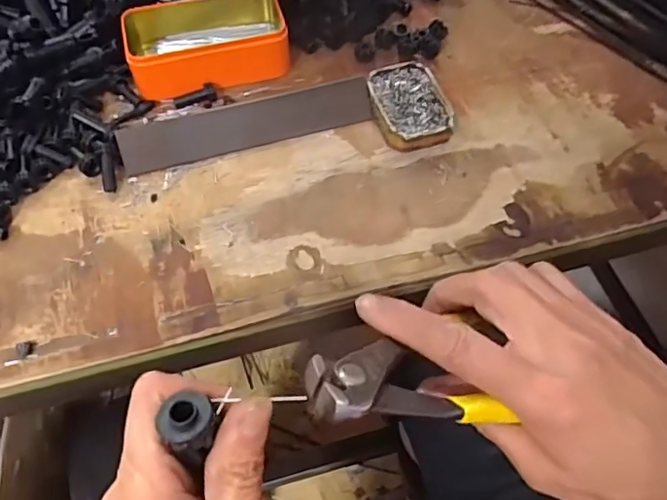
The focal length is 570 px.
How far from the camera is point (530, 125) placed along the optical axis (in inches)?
20.13

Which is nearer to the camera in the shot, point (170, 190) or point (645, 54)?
point (170, 190)

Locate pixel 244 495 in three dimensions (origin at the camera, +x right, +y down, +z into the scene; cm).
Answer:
(-3.2, 8.9, 20.7)

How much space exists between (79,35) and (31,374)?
30.6cm

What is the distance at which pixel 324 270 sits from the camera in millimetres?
434

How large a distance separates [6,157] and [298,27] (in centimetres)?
29.5

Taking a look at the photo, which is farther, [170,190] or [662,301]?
[662,301]

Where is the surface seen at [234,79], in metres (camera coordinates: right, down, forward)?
(-0.092, -0.158, 0.533)

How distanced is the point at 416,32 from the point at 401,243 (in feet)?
0.785

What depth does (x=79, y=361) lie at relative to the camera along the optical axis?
0.397 meters

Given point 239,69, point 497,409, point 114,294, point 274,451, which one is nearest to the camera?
point 497,409

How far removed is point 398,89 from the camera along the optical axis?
1.692 feet

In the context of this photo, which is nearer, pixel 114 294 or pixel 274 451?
pixel 114 294

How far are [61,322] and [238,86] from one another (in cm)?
26.4

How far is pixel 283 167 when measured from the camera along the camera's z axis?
0.488 meters

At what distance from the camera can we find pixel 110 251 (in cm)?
44.3

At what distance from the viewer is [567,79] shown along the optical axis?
0.536 m

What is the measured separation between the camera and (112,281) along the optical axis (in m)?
0.429

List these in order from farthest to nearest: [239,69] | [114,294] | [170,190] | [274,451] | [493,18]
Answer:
[274,451], [493,18], [239,69], [170,190], [114,294]

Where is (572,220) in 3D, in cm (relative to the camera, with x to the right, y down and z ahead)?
(19.1, -2.4, 46.1)

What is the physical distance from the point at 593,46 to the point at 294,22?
0.294m

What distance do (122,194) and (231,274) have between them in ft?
0.399

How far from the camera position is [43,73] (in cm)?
50.5
